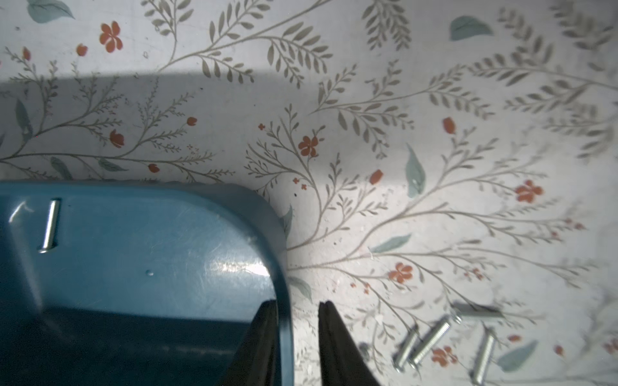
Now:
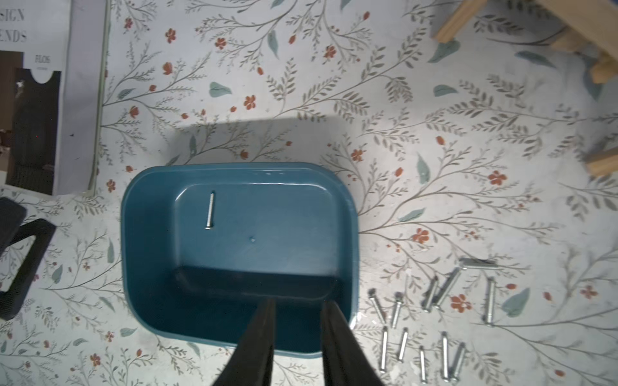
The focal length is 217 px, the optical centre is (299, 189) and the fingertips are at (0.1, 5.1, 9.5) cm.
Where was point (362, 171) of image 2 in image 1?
[317, 174]
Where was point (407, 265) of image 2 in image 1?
[377, 310]
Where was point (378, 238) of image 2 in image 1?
[339, 275]
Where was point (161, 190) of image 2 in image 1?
out of view
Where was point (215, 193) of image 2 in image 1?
[63, 202]
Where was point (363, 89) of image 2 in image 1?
[322, 18]
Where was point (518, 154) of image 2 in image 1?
[569, 155]
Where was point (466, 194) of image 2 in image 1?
[476, 215]
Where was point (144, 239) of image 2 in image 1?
out of view
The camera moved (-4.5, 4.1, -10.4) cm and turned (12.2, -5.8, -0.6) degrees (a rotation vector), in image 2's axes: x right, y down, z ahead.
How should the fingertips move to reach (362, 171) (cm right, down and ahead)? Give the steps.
In image 1: (317, 174)
Lens distortion: small
Corrected for the turn = (317, 174) rotated by (-12.2, 5.8, 0.6) degrees = (340, 221)
Disparity in y = 221 - 171 = 50 px
Pixels from centre = 221 - 189 = 32 px
Depth = (focal length * move down - pixels from centre * move ahead) / disparity = (217 * 4.1 - 32 * (-10.4)) / 50 = (889.7 - (-332.8)) / 50 = 1222.5 / 50 = 24.4 cm
Right of the camera = (x - centre x) * depth / focal length = (362 - 299) * 24.4 / 217 = 7.1 cm
Down from the camera = (y - centre y) * depth / focal length = (171 - 189) * 24.4 / 217 = -2.0 cm
From the fingertips = (right, down, depth) - fingertips = (7.1, -2.0, 24.4) - (0.1, 5.1, 9.5) = (7.0, -7.1, 14.9) cm
Between the fingers? no
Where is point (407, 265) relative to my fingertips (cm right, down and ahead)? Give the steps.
In image 1: (377, 310)
Lens distortion: small
Corrected for the turn = (377, 310) rotated by (-12.2, 5.8, 0.6) degrees = (417, 390)
Disparity in y = 390 - 265 = 125 px
Pixels from centre = 390 - 189 = 201 px
Depth = (focal length * move down - pixels from centre * move ahead) / disparity = (217 * 4.1 - 201 * (-10.4)) / 125 = (889.7 - (-2090.4)) / 125 = 2980.1 / 125 = 23.8 cm
Right of the camera ~ 11.8 cm
Down from the camera ~ 7.8 cm
From the fingertips = (right, down, depth) - fingertips = (11.8, 7.8, 23.8) - (0.1, 5.1, 9.5) = (11.7, 2.7, 14.3) cm
Between the fingers? no
